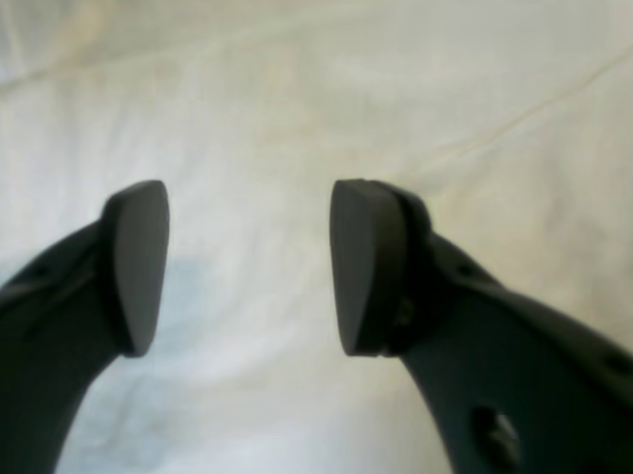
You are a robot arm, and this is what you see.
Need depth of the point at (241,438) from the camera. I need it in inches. 6.9in.
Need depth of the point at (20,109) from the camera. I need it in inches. 6.2in.
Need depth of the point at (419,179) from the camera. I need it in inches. 7.3in.
